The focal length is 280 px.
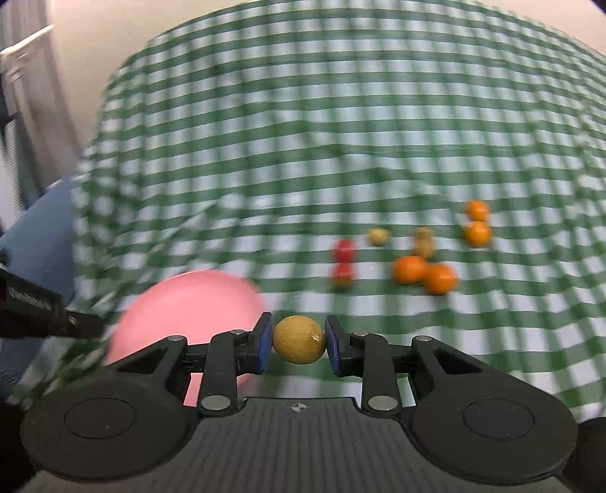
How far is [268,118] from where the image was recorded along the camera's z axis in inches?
20.67

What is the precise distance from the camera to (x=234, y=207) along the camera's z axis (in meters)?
0.52

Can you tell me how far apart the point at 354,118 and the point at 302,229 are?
0.25 m

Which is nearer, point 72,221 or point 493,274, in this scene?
point 493,274

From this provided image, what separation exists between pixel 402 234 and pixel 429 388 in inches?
14.81

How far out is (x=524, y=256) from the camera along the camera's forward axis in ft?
1.09

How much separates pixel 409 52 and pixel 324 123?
26.6cm

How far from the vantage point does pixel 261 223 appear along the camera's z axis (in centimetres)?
48.1

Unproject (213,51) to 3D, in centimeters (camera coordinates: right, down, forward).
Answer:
(-19.8, -46.1, 50.1)

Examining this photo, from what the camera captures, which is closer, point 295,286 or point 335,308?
point 335,308

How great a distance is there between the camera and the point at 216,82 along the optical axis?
524 mm

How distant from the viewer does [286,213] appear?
1.626ft

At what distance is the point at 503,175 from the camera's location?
1.355ft

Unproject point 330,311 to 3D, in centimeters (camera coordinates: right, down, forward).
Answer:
(3.5, 6.8, 32.7)

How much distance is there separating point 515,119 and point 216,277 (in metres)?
0.65

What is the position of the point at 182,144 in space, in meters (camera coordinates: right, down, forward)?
(-0.256, -0.237, 0.544)

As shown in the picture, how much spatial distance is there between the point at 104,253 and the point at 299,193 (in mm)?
374

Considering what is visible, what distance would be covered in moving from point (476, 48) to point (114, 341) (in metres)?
0.87

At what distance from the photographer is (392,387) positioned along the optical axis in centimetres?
6.4

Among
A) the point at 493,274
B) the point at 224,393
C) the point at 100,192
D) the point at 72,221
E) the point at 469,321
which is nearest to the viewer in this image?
the point at 224,393

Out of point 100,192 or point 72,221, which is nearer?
point 72,221

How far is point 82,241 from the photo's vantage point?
361mm

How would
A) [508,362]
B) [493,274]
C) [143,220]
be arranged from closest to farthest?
[508,362]
[493,274]
[143,220]
